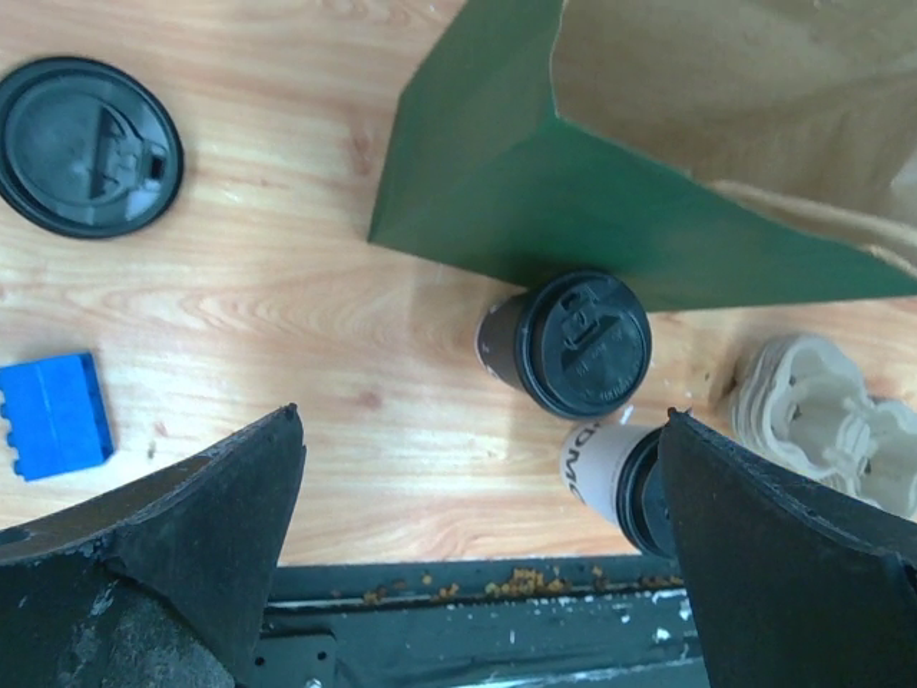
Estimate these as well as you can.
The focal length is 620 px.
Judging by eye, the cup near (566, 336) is 36 cm from the camera.
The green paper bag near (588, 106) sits 31 cm from the gripper's fingertips.
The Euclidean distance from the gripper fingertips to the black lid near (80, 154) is 31 cm.
